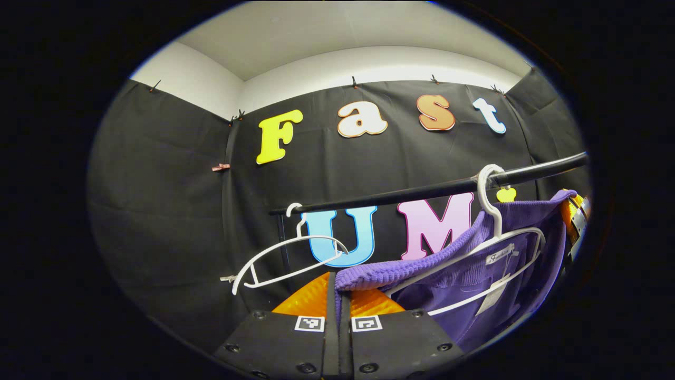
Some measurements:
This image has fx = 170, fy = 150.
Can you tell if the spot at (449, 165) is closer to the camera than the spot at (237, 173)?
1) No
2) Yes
2)
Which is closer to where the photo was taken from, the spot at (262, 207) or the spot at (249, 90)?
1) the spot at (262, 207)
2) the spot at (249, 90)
1)
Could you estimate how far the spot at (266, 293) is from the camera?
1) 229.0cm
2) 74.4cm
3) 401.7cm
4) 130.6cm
2)
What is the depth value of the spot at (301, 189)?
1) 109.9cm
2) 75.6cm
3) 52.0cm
2)
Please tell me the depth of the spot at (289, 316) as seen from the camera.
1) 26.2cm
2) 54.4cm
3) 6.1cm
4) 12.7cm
3)
